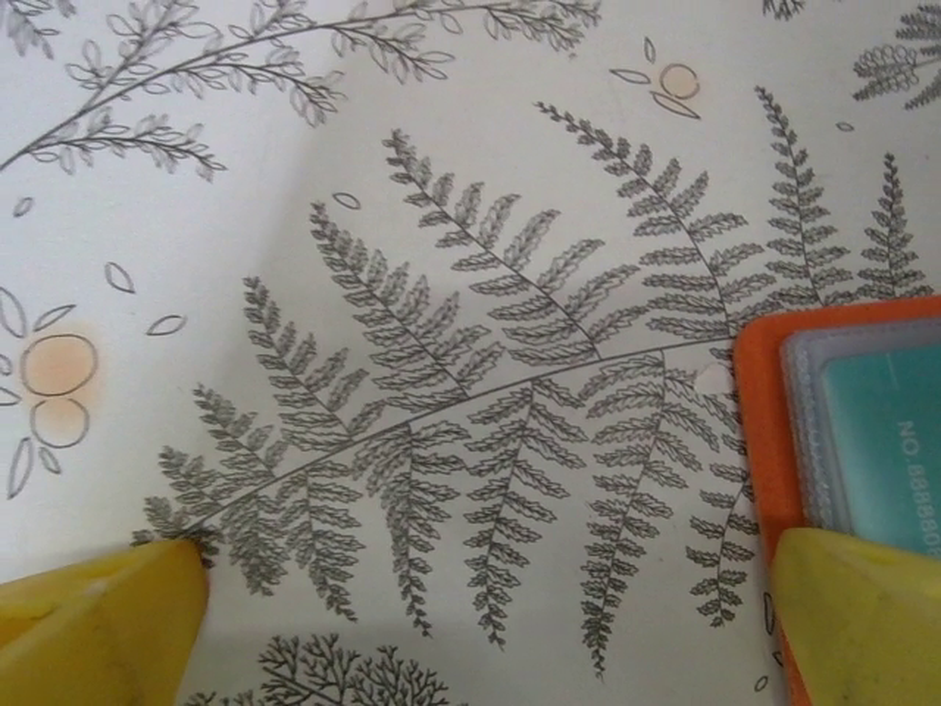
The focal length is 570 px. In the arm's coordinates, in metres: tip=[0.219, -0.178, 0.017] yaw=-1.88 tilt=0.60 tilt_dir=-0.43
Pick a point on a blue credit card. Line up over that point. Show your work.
Blue credit card: pixel (884, 396)
Going straight down, the gripper lands at: (484, 557)
Gap right in the image ~ 0.067 m
Gap up in the image ~ 0.027 m
Image right, in the arm's axes = (cos(yaw), sin(yaw)) = (cos(-1.88), sin(-1.88)) = (-0.304, -0.953)
Image up, in the arm's axes = (-sin(yaw), cos(yaw)) = (0.953, -0.304)
Move = gap right * image right + gap up * image up = 0.067 * (-0.304, -0.953) + 0.027 * (0.953, -0.304) = (0.005, -0.072) m
New position = tip + move = (0.219, -0.178) + (0.005, -0.072) = (0.224, -0.250) m
Distance to move = sqrt(0.005**2 + (-0.072)**2) = 0.072 m
Lined up before moving (within 0.02 m)? 0.072 >= 0.02, so no
